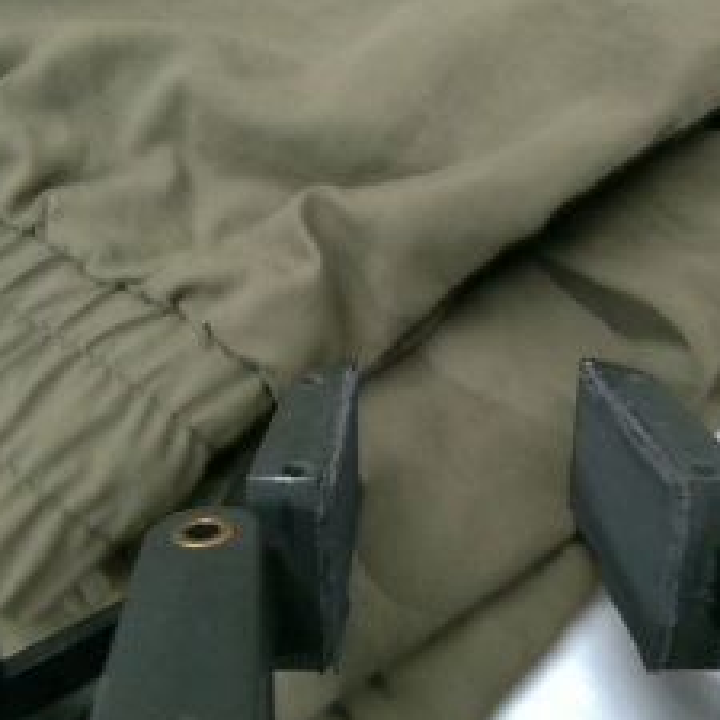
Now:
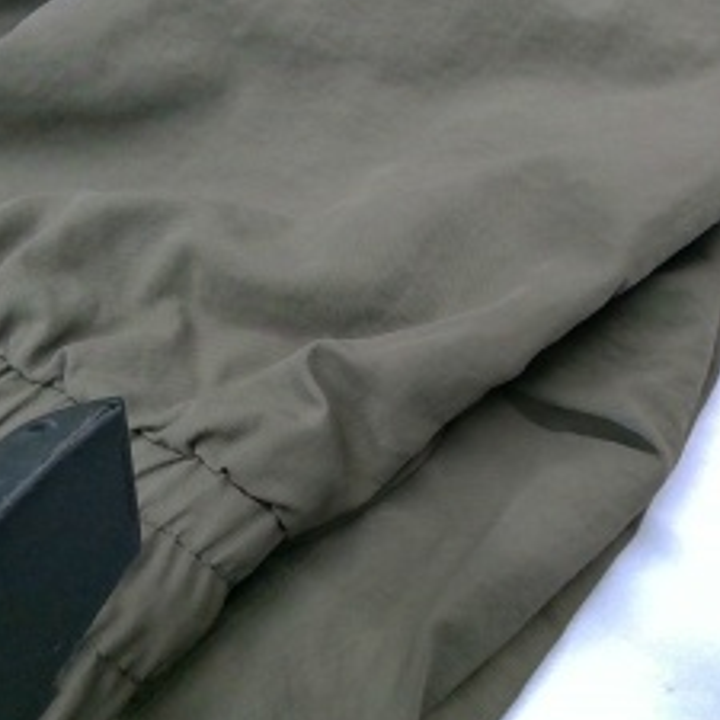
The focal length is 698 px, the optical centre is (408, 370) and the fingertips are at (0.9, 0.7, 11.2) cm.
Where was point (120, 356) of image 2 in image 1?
[107, 204]
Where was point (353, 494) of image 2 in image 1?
[351, 361]
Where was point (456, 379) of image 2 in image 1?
[464, 231]
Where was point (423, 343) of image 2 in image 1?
[430, 191]
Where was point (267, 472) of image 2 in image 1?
[251, 329]
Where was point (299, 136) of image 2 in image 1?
out of view
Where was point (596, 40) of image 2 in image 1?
out of view
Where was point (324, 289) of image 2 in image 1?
[327, 132]
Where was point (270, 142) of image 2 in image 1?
out of view
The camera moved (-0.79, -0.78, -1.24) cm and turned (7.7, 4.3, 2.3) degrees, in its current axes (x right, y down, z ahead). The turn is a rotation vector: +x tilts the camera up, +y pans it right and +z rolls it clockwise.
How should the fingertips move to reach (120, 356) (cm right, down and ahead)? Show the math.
Match in image 1: (107, 204)
Lens distortion: small
Corrected for the turn = (107, 204) rotated by (-7.7, -4.3, -2.3) degrees = (45, 310)
Disparity in x = 45 - 120 = -75 px
Pixels from centre = 45 - 408 = -363 px
Depth = (focal length · move right - pixels from centre · move ahead) / disparity = (698 · (-0.79) - (-363) · (-1.24)) / (-75) = (-551.42 - 450.12) / (-75) = -1001.54 / (-75) = 13.4 cm
Right of the camera = (x - centre x) · depth / focal length = (120 - 408) · 13.4 / 698 = -5.5 cm
Down from the camera = (y - centre y) · depth / focal length = (356 - 370) · 13.4 / 698 = -0.3 cm
From the fingertips = (right, down, depth) - fingertips = (-5.5, -0.3, 13.4) - (0.9, 0.7, 11.2) = (-6.4, -1.0, 2.2) cm
Is that point where the fingertips would close? no
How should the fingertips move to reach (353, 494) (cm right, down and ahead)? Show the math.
Match in image 1: (351, 361)
Lens distortion: small
Corrected for the turn = (351, 361) rotated by (-7.7, -4.3, -2.3) degrees = (299, 459)
Disparity in x = 299 - 353 = -54 px
Pixels from centre = 299 - 408 = -109 px
Depth = (focal length · move right - pixels from centre · move ahead) / disparity = (698 · (-0.79) - (-109) · (-1.24)) / (-54) = (-551.42 - 135.16) / (-54) = -686.58 / (-54) = 12.7 cm
Right of the camera = (x - centre x) · depth / focal length = (353 - 408) · 12.7 / 698 = -1.0 cm
Down from the camera = (y - centre y) · depth / focal length = (494 - 370) · 12.7 / 698 = 2.3 cm
From the fingertips = (right, down, depth) - fingertips = (-1.0, 2.3, 12.7) - (0.9, 0.7, 11.2) = (-1.9, 1.6, 1.5) cm
Is that point where the fingertips would close? no
